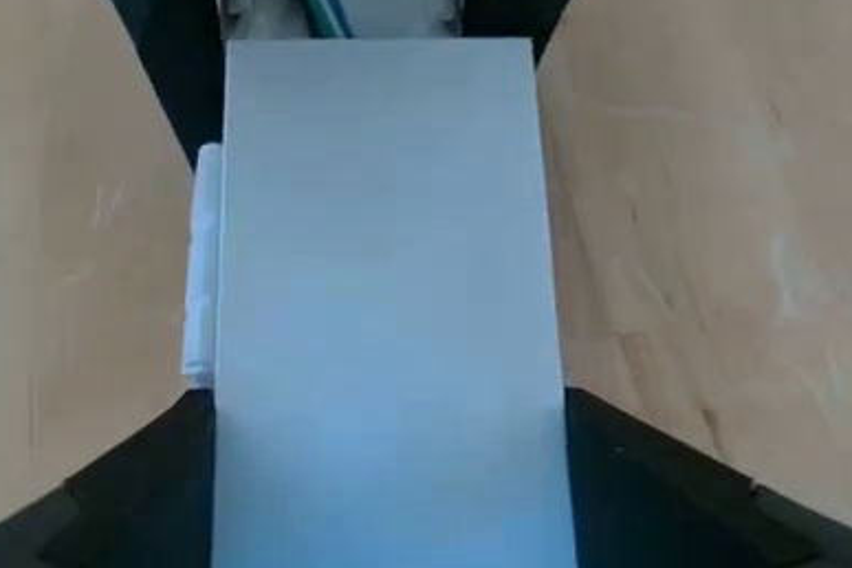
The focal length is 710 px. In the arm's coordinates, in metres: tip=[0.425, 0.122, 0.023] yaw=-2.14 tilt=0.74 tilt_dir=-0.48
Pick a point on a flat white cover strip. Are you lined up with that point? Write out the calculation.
Flat white cover strip: at (379, 357)
Spot straight below the gripper: (392, 434)
Offset right in the image ≈ -0.002 m
Offset up in the image ≈ 0.007 m
Image right, in the arm's axes = (cos(yaw), sin(yaw)) = (cos(-2.14), sin(-2.14)) = (-0.539, -0.842)
Image up, in the arm's axes = (-sin(yaw), cos(yaw)) = (0.842, -0.539)
Move = offset right · image right + offset up · image up = -0.002 · (-0.539, -0.842) + 0.007 · (0.842, -0.539) = (0.007, -0.002) m
New position = tip + move = (0.425, 0.122) + (0.007, -0.002) = (0.432, 0.120) m
Length of the move = √(0.007² + (-0.002)²) = 0.007 m
Lined up (within 0.02 m)? 0.007 < 0.02, so yes
